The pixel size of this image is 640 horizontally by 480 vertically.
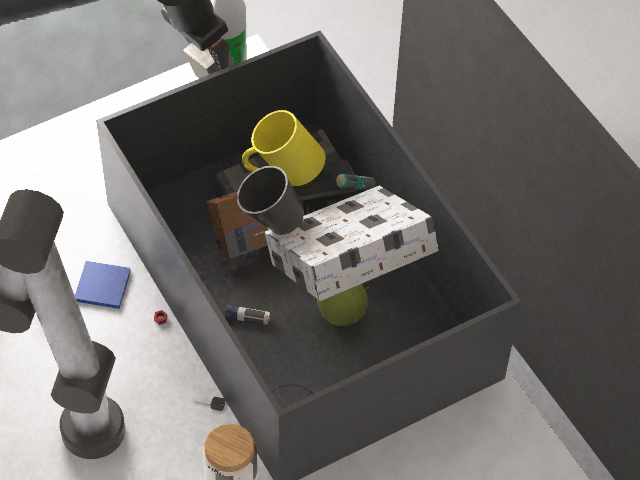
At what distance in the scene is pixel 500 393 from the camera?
2622mm

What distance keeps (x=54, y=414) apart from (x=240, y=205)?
0.43 metres

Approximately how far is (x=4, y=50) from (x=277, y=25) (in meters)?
1.04

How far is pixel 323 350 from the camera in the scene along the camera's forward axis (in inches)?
104.60

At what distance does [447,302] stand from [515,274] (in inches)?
23.80

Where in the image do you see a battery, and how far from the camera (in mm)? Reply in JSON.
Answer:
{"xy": [247, 315], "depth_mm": 2669}

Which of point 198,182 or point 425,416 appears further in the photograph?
point 198,182

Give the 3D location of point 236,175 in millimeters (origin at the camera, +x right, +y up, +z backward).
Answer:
(-136, 105, -2758)

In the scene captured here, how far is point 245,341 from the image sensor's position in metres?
2.66

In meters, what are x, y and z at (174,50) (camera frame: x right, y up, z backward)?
(-0.280, 0.364, -3.256)

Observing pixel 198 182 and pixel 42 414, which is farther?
pixel 198 182

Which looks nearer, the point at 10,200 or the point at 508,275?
the point at 10,200

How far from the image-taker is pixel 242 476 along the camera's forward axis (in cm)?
239.6

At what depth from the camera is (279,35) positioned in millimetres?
3912

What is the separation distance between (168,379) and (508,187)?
84.6cm

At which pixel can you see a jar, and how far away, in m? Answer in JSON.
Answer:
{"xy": [230, 454], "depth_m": 2.383}

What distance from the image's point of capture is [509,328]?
2.51 meters

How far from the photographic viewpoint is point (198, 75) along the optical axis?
2835 millimetres

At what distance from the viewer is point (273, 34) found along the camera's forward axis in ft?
12.84
